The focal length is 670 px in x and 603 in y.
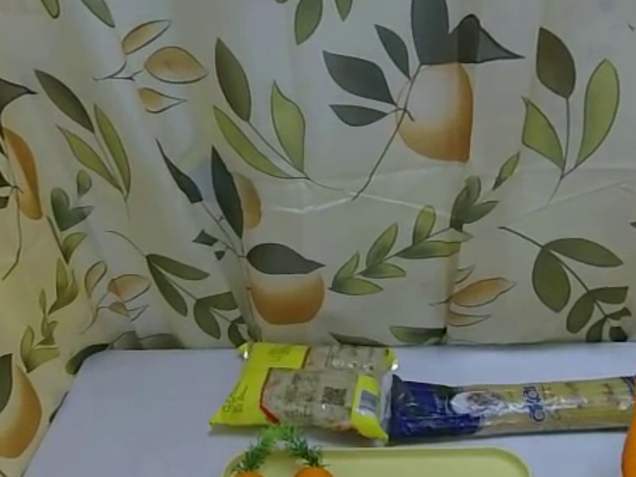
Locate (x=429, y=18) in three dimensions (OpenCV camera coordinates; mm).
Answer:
(103, -226, 630)

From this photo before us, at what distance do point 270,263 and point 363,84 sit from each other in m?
0.263

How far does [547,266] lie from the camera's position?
756 millimetres

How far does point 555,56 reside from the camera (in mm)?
640

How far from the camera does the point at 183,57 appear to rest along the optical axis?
0.698 metres

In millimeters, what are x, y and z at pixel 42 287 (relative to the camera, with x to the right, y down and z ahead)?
(-306, 60, 735)

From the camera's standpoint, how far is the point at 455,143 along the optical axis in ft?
2.282

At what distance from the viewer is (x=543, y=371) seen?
0.771 metres

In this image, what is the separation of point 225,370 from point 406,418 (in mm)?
258

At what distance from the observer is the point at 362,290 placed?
803mm

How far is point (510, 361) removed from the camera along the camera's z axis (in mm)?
799

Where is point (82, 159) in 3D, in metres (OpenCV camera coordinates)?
(-0.267, -0.100, 0.753)

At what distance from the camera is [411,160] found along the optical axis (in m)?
0.710

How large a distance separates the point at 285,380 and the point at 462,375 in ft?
0.648

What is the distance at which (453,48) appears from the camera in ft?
2.117

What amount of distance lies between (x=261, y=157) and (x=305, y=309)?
22.6 centimetres
